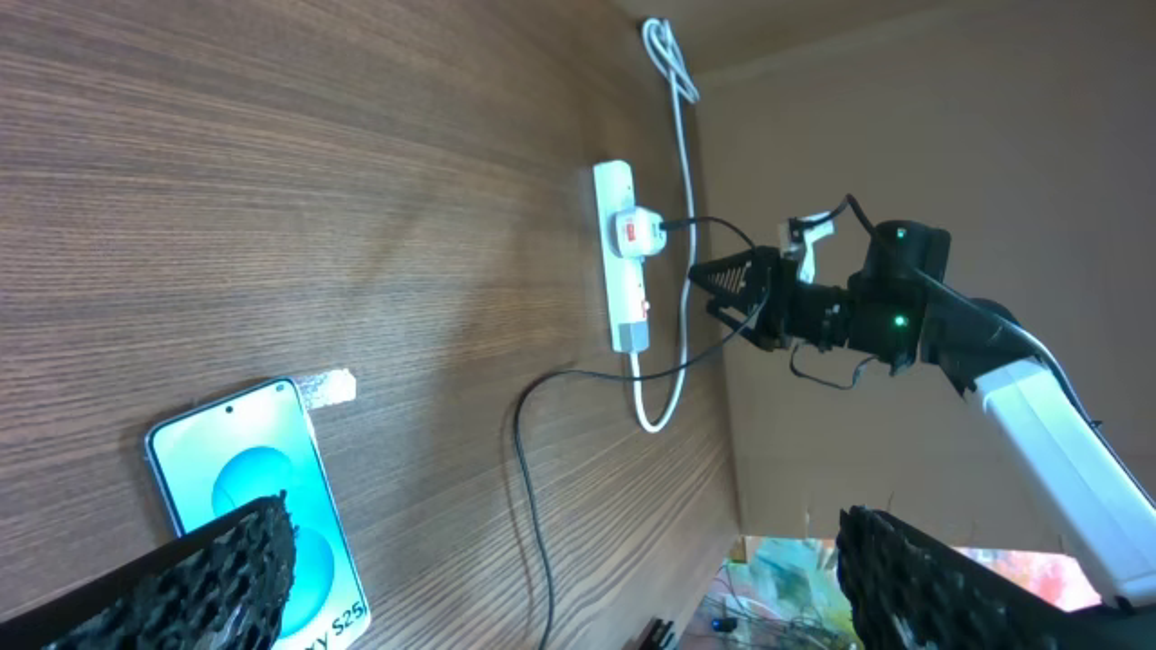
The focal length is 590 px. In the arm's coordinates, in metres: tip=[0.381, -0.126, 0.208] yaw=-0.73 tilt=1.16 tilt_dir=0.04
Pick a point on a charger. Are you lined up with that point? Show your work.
Charger: pixel (533, 488)
Spot straight below the gripper: (44, 491)
Error right in the picture ~ 0.318 m
Error up in the picture ~ -0.007 m
Picture right, in the arm's axes = (cos(yaw), sin(yaw)) = (cos(-0.73), sin(-0.73)) = (0.745, -0.667)
Picture up, in the arm's axes = (-sin(yaw), cos(yaw)) = (0.667, 0.745)
Move = error right * picture right + error up * picture up = 0.318 * (0.745, -0.667) + (-0.007) * (0.667, 0.745) = (0.232, -0.217) m
Target = tip + move = (0.381, -0.126) + (0.232, -0.217) = (0.613, -0.343) m
Distance to move = sqrt(0.232**2 + (-0.217)**2) = 0.318 m
Lined up (within 0.02 m)? 0.318 >= 0.02, so no
